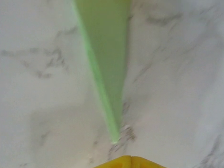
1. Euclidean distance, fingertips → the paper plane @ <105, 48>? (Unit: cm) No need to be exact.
7
